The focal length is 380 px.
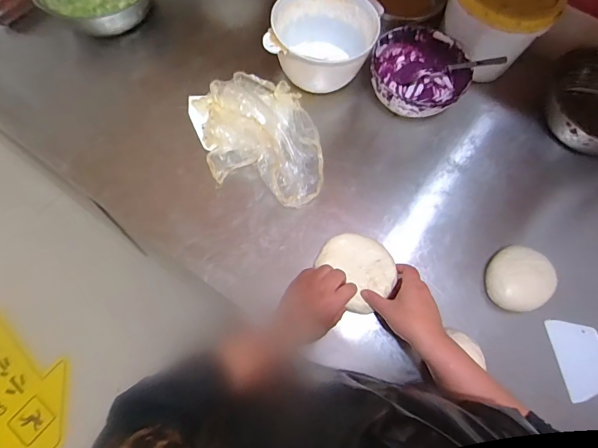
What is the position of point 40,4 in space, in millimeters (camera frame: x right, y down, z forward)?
(-511, -435, 740)

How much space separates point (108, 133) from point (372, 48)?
52.1cm

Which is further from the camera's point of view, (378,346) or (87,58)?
(87,58)

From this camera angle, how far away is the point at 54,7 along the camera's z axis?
0.777 m

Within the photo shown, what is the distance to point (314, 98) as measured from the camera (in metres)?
0.778

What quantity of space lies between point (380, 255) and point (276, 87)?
1.227 feet

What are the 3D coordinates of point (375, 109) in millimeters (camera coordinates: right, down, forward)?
(153, -230, 777)

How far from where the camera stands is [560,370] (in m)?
0.608

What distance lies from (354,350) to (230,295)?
209mm

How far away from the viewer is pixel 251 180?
679 mm

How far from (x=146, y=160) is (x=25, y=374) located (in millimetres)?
1213

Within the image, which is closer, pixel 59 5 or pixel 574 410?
pixel 574 410

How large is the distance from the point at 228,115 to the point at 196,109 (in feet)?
0.270

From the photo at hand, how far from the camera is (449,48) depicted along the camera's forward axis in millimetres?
738

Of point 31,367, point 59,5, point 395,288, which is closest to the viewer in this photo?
point 395,288

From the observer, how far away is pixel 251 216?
659mm

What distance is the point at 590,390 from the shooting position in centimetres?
58.9

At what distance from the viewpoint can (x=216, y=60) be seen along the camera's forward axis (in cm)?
78.3

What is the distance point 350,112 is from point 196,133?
1.022 feet

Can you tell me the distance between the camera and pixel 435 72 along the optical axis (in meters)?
0.762

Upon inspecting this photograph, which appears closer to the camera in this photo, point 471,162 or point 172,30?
point 471,162

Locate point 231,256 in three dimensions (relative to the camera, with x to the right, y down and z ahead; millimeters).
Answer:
(-111, 54, 626)

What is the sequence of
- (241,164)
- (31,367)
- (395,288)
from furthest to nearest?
(31,367) > (241,164) > (395,288)
